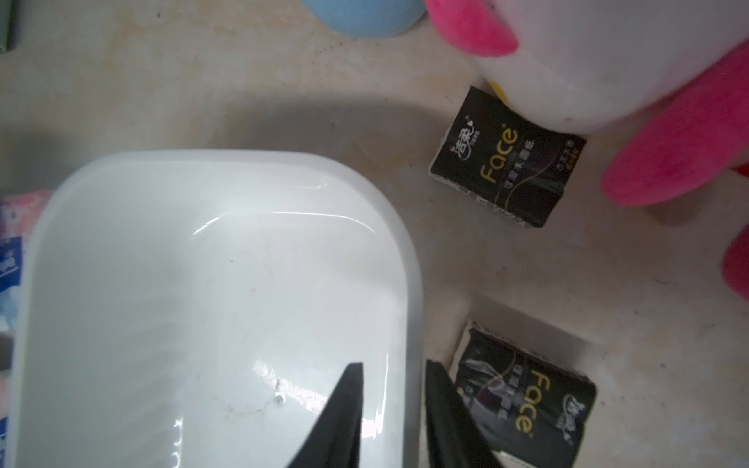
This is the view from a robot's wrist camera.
| Euclidean distance to the white plastic rounded tub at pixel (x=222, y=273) from fingertips | 5 in |
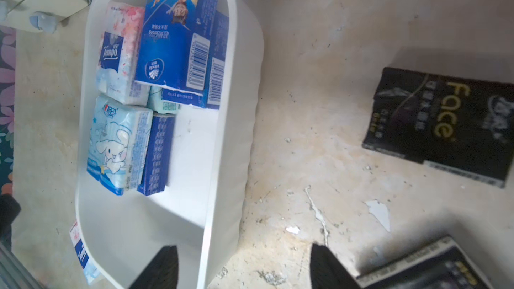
| Euclidean distance to the white storage box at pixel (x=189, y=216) from fingertips | 6 in |
